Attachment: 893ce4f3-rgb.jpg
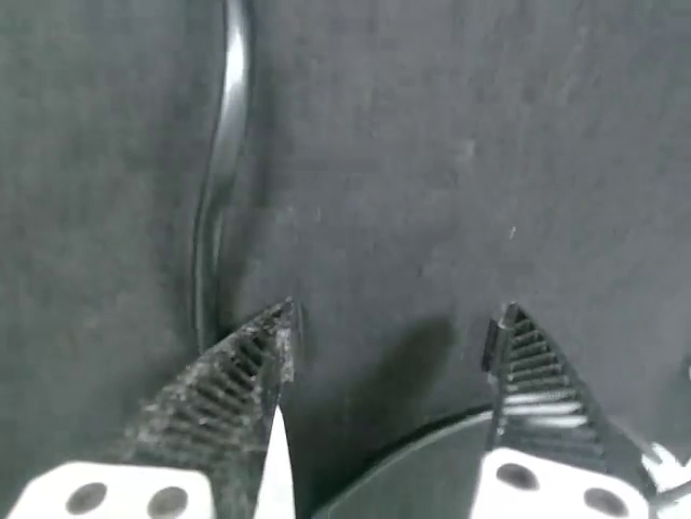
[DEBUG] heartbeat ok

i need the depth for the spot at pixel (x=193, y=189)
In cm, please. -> 11.1
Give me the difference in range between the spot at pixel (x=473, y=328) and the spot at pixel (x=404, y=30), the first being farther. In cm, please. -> 2.6
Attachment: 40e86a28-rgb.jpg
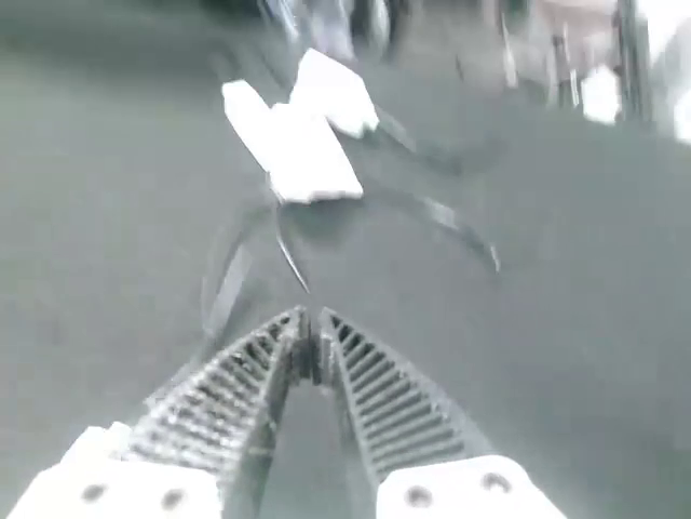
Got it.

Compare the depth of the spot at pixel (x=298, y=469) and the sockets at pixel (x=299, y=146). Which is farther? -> sockets at pixel (x=299, y=146)
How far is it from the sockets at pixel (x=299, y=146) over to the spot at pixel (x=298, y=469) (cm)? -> 23.4
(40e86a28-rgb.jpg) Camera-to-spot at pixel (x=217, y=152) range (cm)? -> 41.0
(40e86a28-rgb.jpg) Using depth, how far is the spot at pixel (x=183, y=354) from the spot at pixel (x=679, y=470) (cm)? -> 31.2
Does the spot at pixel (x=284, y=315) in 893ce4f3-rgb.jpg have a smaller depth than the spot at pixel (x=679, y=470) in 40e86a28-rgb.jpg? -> Yes.
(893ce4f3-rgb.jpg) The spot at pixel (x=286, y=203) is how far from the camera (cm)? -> 11.8
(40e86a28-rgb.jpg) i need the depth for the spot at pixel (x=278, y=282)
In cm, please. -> 34.8
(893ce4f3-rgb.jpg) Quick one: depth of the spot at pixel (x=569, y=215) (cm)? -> 14.5
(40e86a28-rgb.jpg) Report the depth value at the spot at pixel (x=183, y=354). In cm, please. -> 32.0
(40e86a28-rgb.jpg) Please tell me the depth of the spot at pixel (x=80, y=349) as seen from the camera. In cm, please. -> 32.1
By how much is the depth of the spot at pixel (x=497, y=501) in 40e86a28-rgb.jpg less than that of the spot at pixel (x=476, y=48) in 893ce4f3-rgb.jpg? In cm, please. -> 5.1
